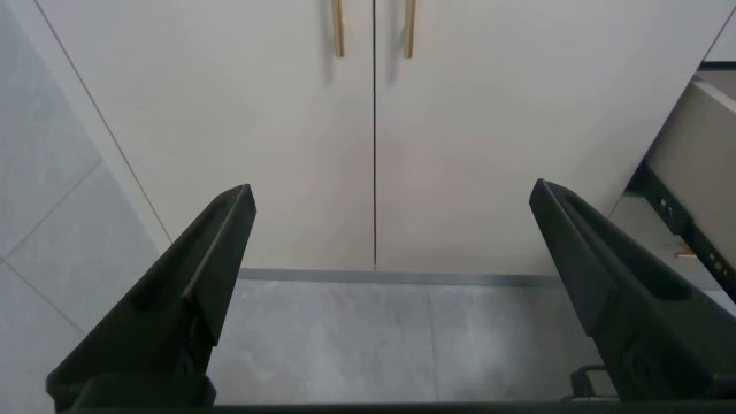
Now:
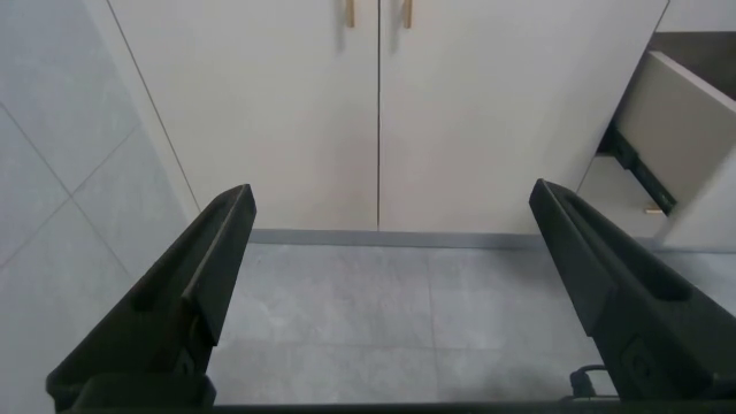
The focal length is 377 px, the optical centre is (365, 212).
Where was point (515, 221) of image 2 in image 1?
[531, 261]
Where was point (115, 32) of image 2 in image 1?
[61, 60]
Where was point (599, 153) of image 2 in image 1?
[629, 191]
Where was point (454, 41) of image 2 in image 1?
[464, 71]
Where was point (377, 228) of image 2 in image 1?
[374, 267]
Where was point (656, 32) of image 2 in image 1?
[705, 61]
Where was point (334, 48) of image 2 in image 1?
[320, 79]
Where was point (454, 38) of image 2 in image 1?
[464, 67]
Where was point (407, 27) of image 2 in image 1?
[408, 55]
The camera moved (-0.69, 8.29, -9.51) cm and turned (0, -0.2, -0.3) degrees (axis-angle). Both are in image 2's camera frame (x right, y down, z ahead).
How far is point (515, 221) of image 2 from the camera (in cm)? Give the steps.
In image 1: (531, 261)
Lens distortion: small
Corrected for the turn = (531, 261) rotated by (0, 0.2, 0.3) degrees = (532, 262)
Shift in y = 262 - 221 = 41 px
Pixels from centre = 262 - 212 = 50 px
Depth = (focal length * move down - pixels from centre * move ahead) / shift = (377 * 8.29 - 50 * (-9.51)) / 41 = (3125.33 - (-475.5)) / 41 = 3600.83 / 41 = 87.8 cm
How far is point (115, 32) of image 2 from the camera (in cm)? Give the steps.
In image 1: (61, 60)
Lens distortion: small
Corrected for the turn = (61, 60) rotated by (0, 0.2, 0.3) degrees = (64, 59)
Shift in x = 64 - 115 = -51 px
Pixels from centre = 64 - 365 = -301 px
Depth = (focal length * move right - pixels from centre * move ahead) / shift = (377 * (-0.69) - (-301) * (-9.51)) / (-51) = (-260.13 - 2862.51) / (-51) = -3122.64 / (-51) = 61.2 cm
